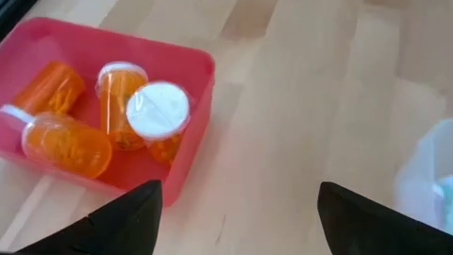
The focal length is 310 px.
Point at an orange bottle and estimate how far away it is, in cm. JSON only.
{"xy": [123, 76], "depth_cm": 26.2}
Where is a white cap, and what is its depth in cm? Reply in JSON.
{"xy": [159, 103], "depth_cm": 22.1}
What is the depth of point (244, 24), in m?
0.348
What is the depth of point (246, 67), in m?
0.320
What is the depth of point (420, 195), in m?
0.224
